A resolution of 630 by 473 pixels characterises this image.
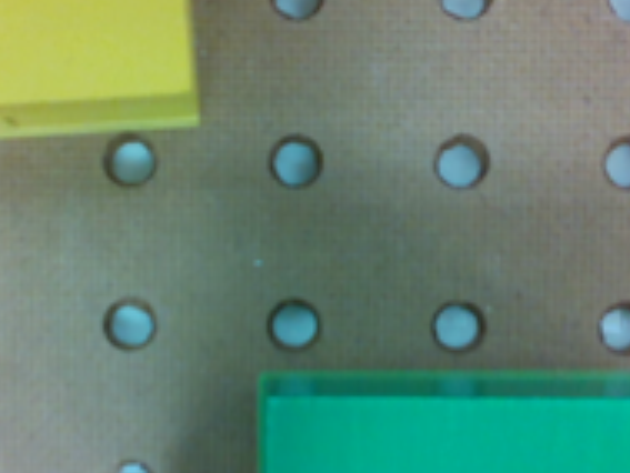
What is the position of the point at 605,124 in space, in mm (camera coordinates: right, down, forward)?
(44, -17, 160)

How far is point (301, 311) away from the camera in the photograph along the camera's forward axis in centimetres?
15.8

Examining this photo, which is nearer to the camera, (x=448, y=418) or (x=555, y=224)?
(x=448, y=418)

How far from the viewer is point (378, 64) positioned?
0.518 feet

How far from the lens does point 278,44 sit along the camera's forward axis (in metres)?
0.157

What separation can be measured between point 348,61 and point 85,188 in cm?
4.5

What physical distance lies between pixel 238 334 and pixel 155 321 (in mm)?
13

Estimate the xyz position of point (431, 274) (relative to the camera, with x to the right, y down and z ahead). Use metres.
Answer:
(0.018, 0.006, 0.159)

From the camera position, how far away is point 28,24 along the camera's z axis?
0.124 meters

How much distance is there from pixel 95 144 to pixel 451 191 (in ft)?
0.180

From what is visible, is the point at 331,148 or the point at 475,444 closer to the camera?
the point at 475,444

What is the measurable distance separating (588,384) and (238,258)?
54 millimetres

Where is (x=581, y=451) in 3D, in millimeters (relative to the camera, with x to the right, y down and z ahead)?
(32, 26, 125)

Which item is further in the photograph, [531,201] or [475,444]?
[531,201]

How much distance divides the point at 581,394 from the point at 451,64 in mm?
55

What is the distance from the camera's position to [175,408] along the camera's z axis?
0.156 m

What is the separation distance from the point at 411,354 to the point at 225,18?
59 mm

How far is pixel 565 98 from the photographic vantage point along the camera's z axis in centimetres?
16.0

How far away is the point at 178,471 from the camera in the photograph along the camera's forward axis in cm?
15.6

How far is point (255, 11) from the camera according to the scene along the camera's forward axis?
15.6 centimetres

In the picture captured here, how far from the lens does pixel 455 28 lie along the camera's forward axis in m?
0.159
